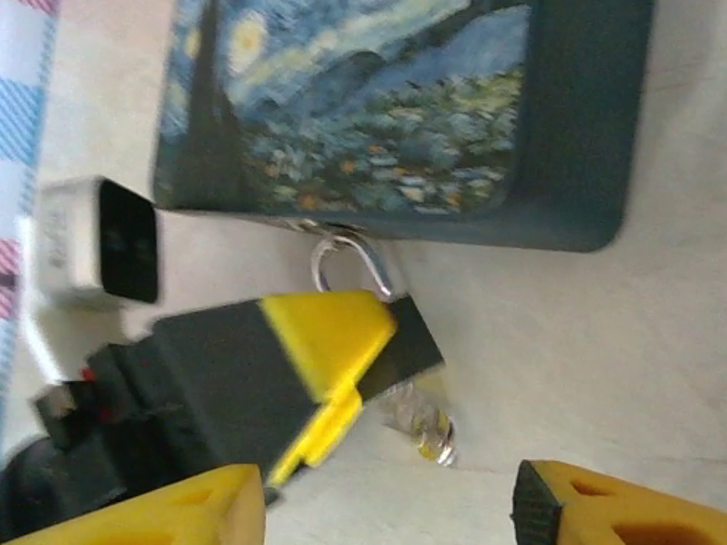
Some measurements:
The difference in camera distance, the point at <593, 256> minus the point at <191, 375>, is 2.6 cm.
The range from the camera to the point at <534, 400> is 19.5 cm.
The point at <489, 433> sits 20.6 cm from the camera.
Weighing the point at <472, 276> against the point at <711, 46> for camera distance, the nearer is the point at <711, 46>.
